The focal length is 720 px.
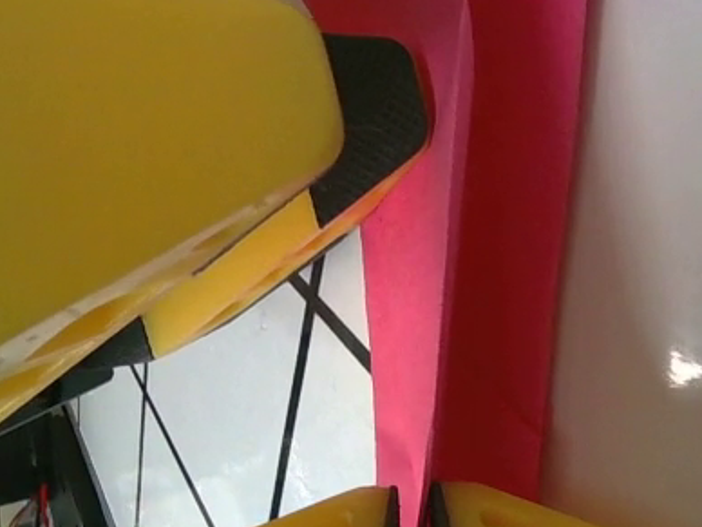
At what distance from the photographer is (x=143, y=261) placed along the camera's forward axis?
0.057 metres

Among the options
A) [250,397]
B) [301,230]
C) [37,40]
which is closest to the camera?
[37,40]

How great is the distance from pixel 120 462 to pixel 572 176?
0.279 metres

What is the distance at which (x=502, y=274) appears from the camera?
0.310ft

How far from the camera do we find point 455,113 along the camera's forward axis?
0.311ft

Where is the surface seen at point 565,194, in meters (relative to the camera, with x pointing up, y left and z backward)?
(0.008, -0.026, -0.085)

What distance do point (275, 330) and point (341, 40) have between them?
3.26 inches

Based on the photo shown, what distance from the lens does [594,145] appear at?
0.083 meters

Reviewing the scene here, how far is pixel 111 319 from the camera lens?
2.81 inches

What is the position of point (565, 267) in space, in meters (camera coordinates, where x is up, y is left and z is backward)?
(0.000, -0.027, -0.089)

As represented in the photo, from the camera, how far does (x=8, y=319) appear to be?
0.053m

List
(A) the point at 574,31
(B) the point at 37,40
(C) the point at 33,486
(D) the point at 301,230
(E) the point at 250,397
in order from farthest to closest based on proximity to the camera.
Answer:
(C) the point at 33,486 → (E) the point at 250,397 → (D) the point at 301,230 → (A) the point at 574,31 → (B) the point at 37,40

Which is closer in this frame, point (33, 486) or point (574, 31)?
point (574, 31)

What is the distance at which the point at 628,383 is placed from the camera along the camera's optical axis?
3.24 inches

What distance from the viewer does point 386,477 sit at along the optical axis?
4.93 inches

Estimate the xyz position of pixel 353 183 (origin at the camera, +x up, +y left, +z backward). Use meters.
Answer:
(0.011, -0.001, -0.102)

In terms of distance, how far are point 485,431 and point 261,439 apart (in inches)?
3.54

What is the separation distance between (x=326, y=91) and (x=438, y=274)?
0.047m

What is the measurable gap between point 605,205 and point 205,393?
15.3 cm

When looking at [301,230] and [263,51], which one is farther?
[301,230]

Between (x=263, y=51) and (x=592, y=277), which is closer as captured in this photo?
(x=263, y=51)

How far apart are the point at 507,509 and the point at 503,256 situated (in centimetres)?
3.2

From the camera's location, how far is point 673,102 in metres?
0.073
